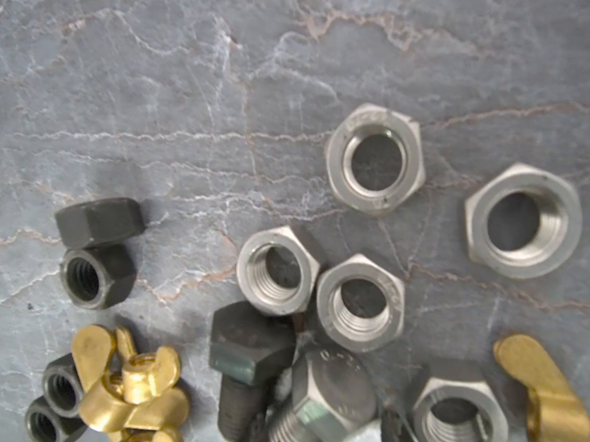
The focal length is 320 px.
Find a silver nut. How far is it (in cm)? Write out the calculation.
Position in the image: (371, 119)
Endpoints: (326, 165), (422, 153)
Size in pixels = √((422 − 326)² + (165 − 153)²) = 97 px
Physical size ≈ 2.5 cm
Distance from the camera = focal length × physical size ÷ size in pixels = 320 × 2.5 ÷ 97 = 8.2 cm
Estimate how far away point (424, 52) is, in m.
0.08
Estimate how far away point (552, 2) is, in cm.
7.3
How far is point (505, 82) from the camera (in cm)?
7.8
